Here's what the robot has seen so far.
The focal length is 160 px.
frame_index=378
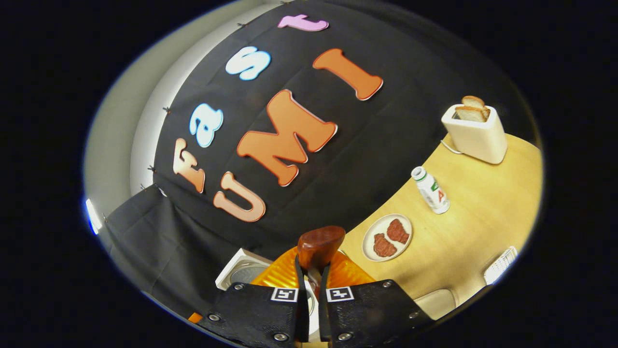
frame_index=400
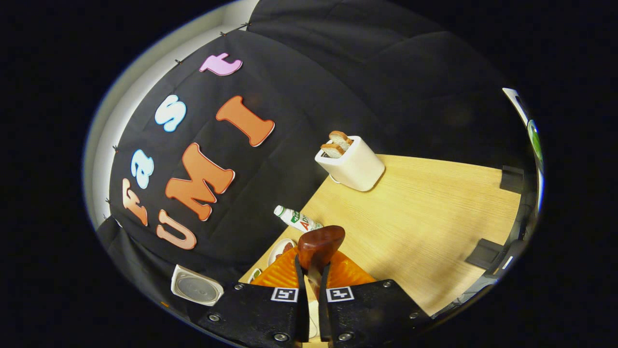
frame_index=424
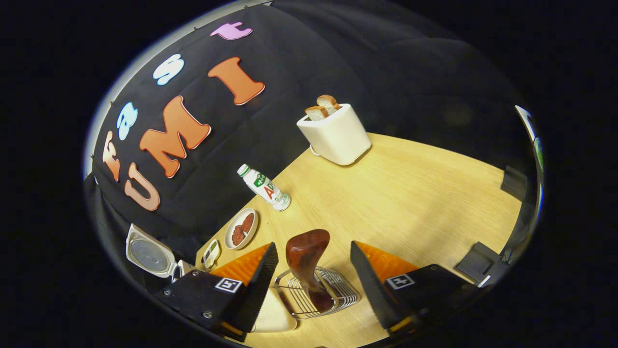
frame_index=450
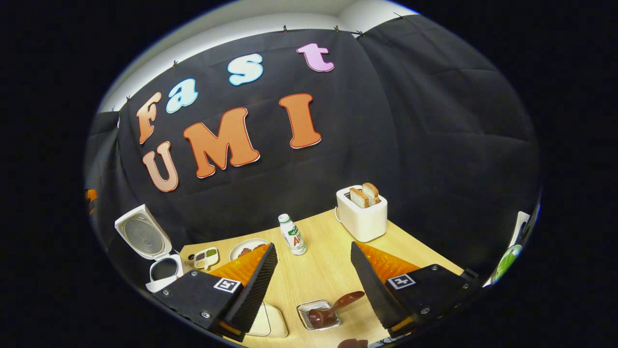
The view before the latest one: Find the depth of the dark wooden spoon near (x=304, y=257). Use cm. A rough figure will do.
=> 9 cm
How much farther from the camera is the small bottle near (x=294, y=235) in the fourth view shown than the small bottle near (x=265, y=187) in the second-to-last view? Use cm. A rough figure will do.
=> 7 cm
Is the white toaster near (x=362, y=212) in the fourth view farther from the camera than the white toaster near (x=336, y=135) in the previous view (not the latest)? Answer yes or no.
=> Yes
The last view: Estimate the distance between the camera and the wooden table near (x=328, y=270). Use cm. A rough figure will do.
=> 40 cm
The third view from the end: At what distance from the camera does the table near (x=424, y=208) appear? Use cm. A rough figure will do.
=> 27 cm
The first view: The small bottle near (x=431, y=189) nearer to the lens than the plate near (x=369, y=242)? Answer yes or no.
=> Yes
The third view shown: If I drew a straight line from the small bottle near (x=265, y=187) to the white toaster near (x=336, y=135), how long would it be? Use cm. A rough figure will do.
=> 24 cm
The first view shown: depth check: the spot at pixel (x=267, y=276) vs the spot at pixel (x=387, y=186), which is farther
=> The spot at pixel (x=387, y=186)
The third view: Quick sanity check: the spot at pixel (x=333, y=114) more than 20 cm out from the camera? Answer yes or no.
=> Yes
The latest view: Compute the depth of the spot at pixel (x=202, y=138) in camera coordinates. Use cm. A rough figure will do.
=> 60 cm
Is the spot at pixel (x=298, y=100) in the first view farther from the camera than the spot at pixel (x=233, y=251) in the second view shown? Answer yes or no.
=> No
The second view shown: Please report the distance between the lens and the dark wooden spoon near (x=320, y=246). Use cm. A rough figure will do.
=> 9 cm
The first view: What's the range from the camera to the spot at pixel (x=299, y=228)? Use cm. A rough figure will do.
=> 82 cm
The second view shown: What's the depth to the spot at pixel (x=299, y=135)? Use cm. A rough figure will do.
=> 74 cm
